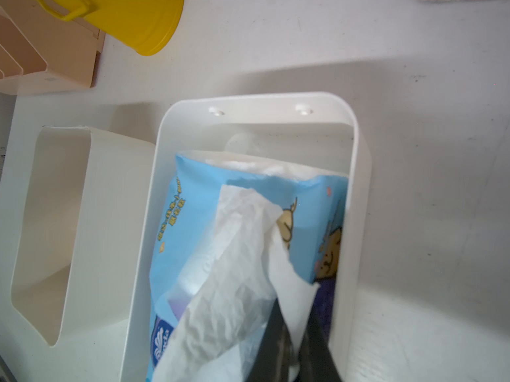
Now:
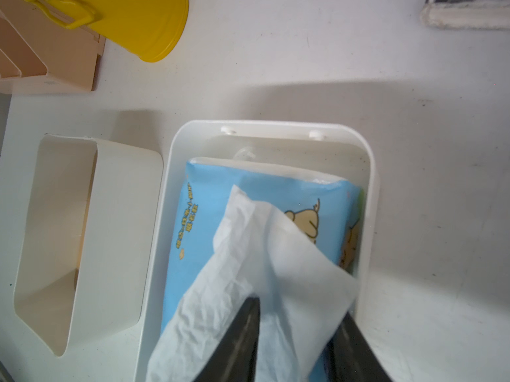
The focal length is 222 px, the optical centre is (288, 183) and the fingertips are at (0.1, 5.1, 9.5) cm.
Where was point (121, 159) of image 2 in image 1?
[113, 147]
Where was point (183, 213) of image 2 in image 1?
[168, 206]
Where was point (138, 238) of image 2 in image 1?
[130, 230]
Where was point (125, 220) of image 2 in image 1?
[116, 210]
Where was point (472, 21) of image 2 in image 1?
out of view
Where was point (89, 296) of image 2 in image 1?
[80, 286]
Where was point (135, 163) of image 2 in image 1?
[129, 152]
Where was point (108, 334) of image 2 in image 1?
[101, 326]
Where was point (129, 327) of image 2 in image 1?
[122, 320]
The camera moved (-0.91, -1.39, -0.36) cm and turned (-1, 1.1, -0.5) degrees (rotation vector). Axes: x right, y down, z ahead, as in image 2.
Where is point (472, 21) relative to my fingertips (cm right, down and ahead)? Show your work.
Same point in image 1: out of view, so can't triangulate
Estimated depth ≈ 12.5 cm
Right of the camera ≈ 10.4 cm
Down from the camera ≈ -8.6 cm
From the fingertips = (right, down, depth) - fingertips = (10.4, -8.6, 12.5) - (0.1, 5.1, 9.5) = (10.3, -13.7, 3.0) cm
If I closed now, would that point be between the fingertips? no
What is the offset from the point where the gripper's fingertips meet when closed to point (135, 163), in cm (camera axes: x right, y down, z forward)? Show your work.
Same point in image 1: (129, 152)
Lens distortion: small, but non-square pixels can throw off triangulation
Estimated depth ≈ 20.7 cm
Right of the camera = (x - centre x) * depth / focal length = (135 - 288) * 20.7 / 222 = -14.3 cm
Down from the camera = (y - centre y) * depth / focal length = (163 - 183) * 20.7 / 222 = -1.9 cm
From the fingertips = (right, down, depth) - fingertips = (-14.3, -1.9, 20.7) - (0.1, 5.1, 9.5) = (-14.4, -7.0, 11.2) cm
If I closed now, would that point be between the fingertips? no
